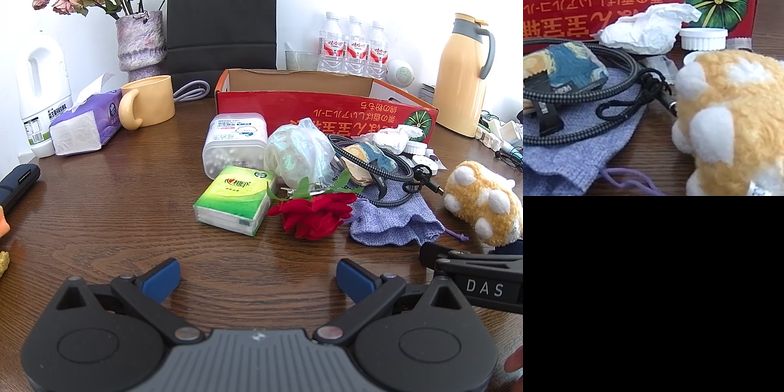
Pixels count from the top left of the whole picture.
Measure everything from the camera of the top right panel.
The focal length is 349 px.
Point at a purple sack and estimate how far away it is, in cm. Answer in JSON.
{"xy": [557, 159], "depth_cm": 16.4}
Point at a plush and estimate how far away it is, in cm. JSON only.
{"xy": [757, 140], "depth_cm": 10.5}
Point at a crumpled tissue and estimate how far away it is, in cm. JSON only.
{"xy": [650, 27], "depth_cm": 25.4}
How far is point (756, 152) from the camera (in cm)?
10.3
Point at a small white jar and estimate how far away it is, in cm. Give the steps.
Location: (703, 39)
Edge pixels: (680, 39), (726, 39)
Apparent size = 726 − 680 = 46 px
Real size ≈ 3.8 cm
Distance = focal length × real size ÷ apparent size = 349 × 3.8 ÷ 46 = 28.8 cm
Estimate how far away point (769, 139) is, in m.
0.105
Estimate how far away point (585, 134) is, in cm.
19.8
